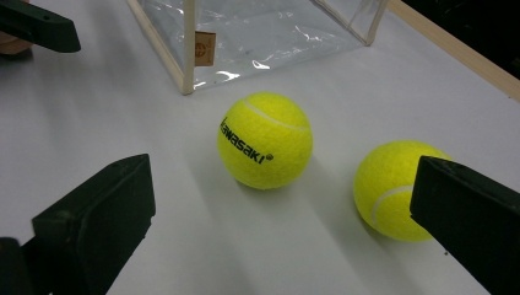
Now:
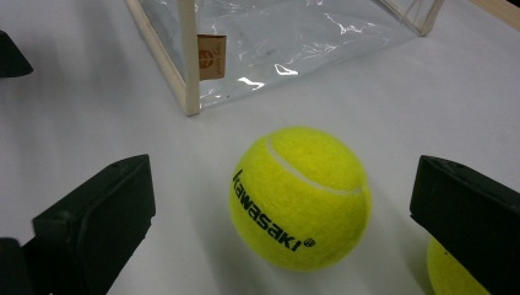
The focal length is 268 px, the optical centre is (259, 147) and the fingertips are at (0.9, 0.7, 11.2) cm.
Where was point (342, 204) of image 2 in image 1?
[290, 133]
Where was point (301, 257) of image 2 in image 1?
[264, 168]
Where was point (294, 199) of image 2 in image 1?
[260, 128]
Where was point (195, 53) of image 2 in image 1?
[193, 44]
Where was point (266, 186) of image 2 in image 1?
[242, 122]
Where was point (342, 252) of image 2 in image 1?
[292, 167]
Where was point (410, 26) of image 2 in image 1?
[358, 38]
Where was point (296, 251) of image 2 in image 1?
[261, 163]
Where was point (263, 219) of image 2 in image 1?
[240, 143]
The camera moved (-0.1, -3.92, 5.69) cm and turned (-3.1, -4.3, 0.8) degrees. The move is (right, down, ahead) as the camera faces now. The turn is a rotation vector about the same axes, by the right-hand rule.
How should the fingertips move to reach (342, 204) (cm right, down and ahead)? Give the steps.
In image 1: (290, 133)
Lens distortion: small
Without the rotation = (290, 133) rotated by (3.1, 4.3, -0.8) degrees = (310, 118)
Shift in y = 118 - 204 = -86 px
Pixels from centre = 118 - 147 = -29 px
Depth = (focal length * move down - pixels from centre * move ahead) / shift = (268 * (-3.92) - (-29) * 5.69) / (-86) = (-1050.56 - (-165.01)) / (-86) = -885.55 / (-86) = 10.3 cm
Right of the camera = (x - centre x) * depth / focal length = (342 - 259) * 10.3 / 268 = 3.2 cm
Down from the camera = (y - centre y) * depth / focal length = (204 - 147) * 10.3 / 268 = 2.2 cm
Offset = (right, down, depth) - fingertips = (3.2, 2.2, 10.3) - (0.9, 0.7, 11.2) = (2.3, 1.5, -0.9) cm
Is that point where the fingertips would close? maybe
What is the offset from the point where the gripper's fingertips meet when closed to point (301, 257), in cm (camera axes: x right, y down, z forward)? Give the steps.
In image 1: (264, 168)
Lens distortion: small
Without the rotation = (264, 168) rotated by (3.1, 4.3, -0.8) degrees = (284, 153)
Shift in y = 153 - 257 = -104 px
Pixels from centre = 153 - 147 = 6 px
Depth = (focal length * move down - pixels from centre * move ahead) / shift = (268 * (-3.92) - 6 * 5.69) / (-104) = (-1050.56 - 34.14) / (-104) = -1084.7 / (-104) = 10.4 cm
Right of the camera = (x - centre x) * depth / focal length = (301 - 259) * 10.4 / 268 = 1.6 cm
Down from the camera = (y - centre y) * depth / focal length = (257 - 147) * 10.4 / 268 = 4.3 cm
Offset = (right, down, depth) - fingertips = (1.6, 4.3, 10.4) - (0.9, 0.7, 11.2) = (0.7, 3.6, -0.8) cm
Is that point where the fingertips would close? no
